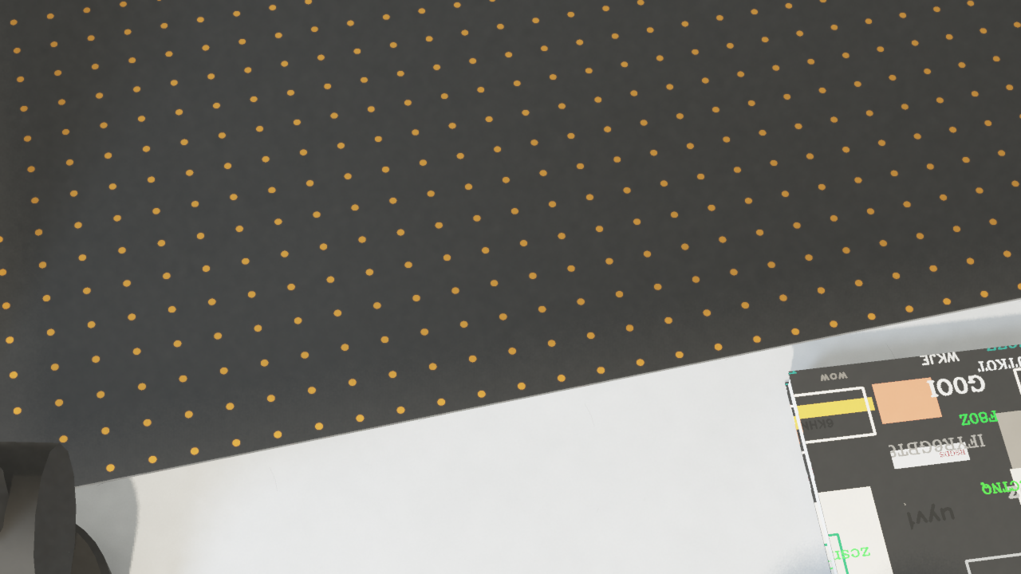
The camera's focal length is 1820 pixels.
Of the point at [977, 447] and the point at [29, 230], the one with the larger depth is the point at [29, 230].
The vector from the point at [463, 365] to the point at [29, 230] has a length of 0.5 m.
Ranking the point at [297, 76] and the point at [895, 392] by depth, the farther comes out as the point at [297, 76].
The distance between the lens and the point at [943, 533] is 1.0 m.
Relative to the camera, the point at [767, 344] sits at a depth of 2.0 m.
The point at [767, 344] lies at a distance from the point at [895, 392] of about 1.0 m.
